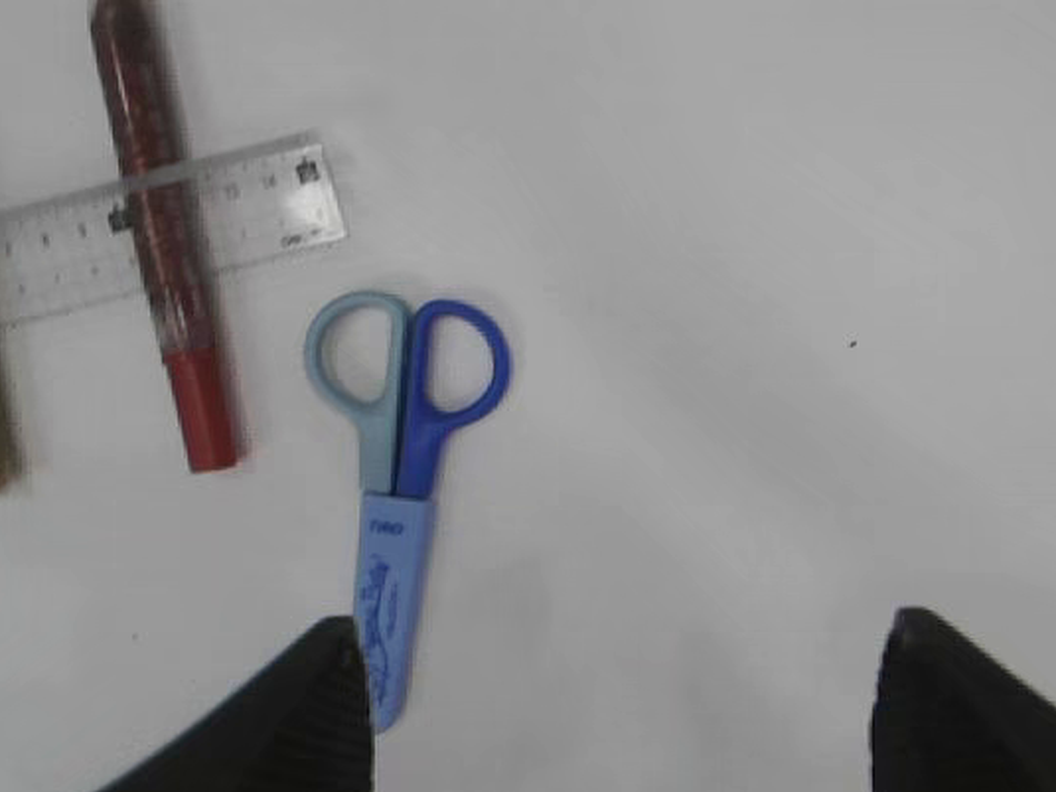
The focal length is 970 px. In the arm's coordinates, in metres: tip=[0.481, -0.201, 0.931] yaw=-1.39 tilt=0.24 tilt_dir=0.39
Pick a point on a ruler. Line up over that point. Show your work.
Ruler: pixel (62, 247)
Going straight down, the gripper lands at: (633, 431)
Gap right in the image ≈ -0.152 m
Gap up in the image ≈ 0.047 m
Image right, in the arm's axes = (cos(yaw), sin(yaw)) = (cos(-1.39), sin(-1.39)) = (0.180, -0.984)
Image up, in the arm's axes = (-sin(yaw), cos(yaw)) = (0.984, 0.180)
Move = gap right × image right + gap up × image up = -0.152 × (0.180, -0.984) + 0.047 × (0.984, 0.180) = (0.019, 0.158) m
Goal = tip + move = (0.481, -0.201) + (0.019, 0.158) = (0.500, -0.043) m
Distance to move = √(0.019² + 0.158²) = 0.159 m
Lined up before moving (within 0.02 m)? 0.159 ≥ 0.02, so no
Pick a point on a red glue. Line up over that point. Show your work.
Red glue: pixel (164, 236)
Going straight down, the gripper lands at: (633, 431)
Gap right in the image ≈ -0.120 m
Gap up in the image ≈ 0.050 m
Image right, in the arm's axes = (cos(yaw), sin(yaw)) = (cos(-1.39), sin(-1.39)) = (0.180, -0.984)
Image up, in the arm's axes = (-sin(yaw), cos(yaw)) = (0.984, 0.180)
Move = gap right × image right + gap up × image up = -0.120 × (0.180, -0.984) + 0.050 × (0.984, 0.180) = (0.028, 0.127) m
Goal = tip + move = (0.481, -0.201) + (0.028, 0.127) = (0.509, -0.074) m
Distance to move = √(0.028² + 0.127²) = 0.130 m
Lined up before moving (within 0.02 m)? 0.130 ≥ 0.02, so no
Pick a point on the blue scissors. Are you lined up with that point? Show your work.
Blue scissors: pixel (393, 475)
Going straight down, the gripper lands at: (633, 431)
Gap right in the image ≈ -0.064 m
Gap up in the image ≈ -0.012 m
Image right, in the arm's axes = (cos(yaw), sin(yaw)) = (cos(-1.39), sin(-1.39)) = (0.180, -0.984)
Image up, in the arm's axes = (-sin(yaw), cos(yaw)) = (0.984, 0.180)
Move = gap right × image right + gap up × image up = -0.064 × (0.180, -0.984) + (-0.012) × (0.984, 0.180) = (-0.023, 0.061) m
Goal = tip + move = (0.481, -0.201) + (-0.023, 0.061) = (0.458, -0.140) m
Distance to move = √((-0.023)² + 0.061²) = 0.065 m
Lined up (within 0.02 m)? 0.065 ≥ 0.02, so no
